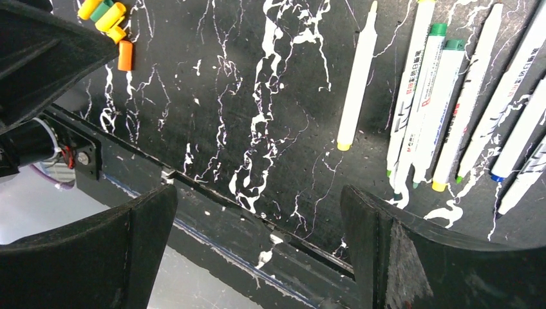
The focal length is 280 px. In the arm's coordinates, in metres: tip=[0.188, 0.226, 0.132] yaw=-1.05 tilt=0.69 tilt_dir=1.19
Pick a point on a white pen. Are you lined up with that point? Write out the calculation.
White pen: pixel (531, 43)
Going straight down, the gripper lands at: (321, 135)
Error right in the picture ≈ 0.126 m
Error up in the picture ≈ 0.075 m
Picture right, in the arm's axes = (cos(yaw), sin(yaw)) = (cos(-1.05), sin(-1.05)) = (0.498, -0.867)
Picture up, in the arm's axes = (-sin(yaw), cos(yaw)) = (0.867, 0.498)
Move = error right × picture right + error up × picture up = 0.126 × (0.498, -0.867) + 0.075 × (0.867, 0.498) = (0.128, -0.072) m
Target = tip + move = (0.188, 0.226) + (0.128, -0.072) = (0.316, 0.154) m
Distance to move = √(0.128² + (-0.072)²) = 0.147 m
Lined up (within 0.02 m)? 0.147 ≥ 0.02, so no
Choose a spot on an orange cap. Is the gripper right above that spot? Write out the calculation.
Orange cap: pixel (125, 45)
Going straight down, the gripper lands at: (321, 135)
Error right in the picture ≈ -0.218 m
Error up in the picture ≈ 0.078 m
Picture right, in the arm's axes = (cos(yaw), sin(yaw)) = (cos(-1.05), sin(-1.05)) = (0.498, -0.867)
Picture up, in the arm's axes = (-sin(yaw), cos(yaw)) = (0.867, 0.498)
Move = error right × picture right + error up × picture up = -0.218 × (0.498, -0.867) + 0.078 × (0.867, 0.498) = (-0.041, 0.228) m
Target = tip + move = (0.188, 0.226) + (-0.041, 0.228) = (0.147, 0.454) m
Distance to move = √((-0.041)² + 0.228²) = 0.232 m
Lined up (within 0.02 m)? 0.232 ≥ 0.02, so no
